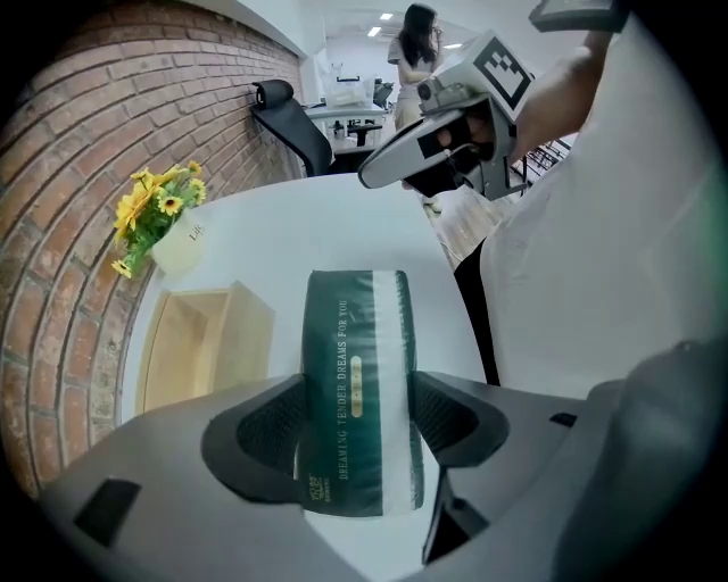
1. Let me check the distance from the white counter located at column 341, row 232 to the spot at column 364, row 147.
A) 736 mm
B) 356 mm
A)
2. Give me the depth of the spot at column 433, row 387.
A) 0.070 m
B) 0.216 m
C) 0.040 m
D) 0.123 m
A)
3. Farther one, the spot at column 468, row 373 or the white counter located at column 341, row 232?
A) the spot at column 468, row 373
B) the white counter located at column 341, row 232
B)
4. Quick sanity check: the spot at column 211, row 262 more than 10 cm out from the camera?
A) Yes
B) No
A)
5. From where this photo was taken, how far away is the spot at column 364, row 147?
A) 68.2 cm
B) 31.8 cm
A)
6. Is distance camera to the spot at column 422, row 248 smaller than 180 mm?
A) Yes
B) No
B)
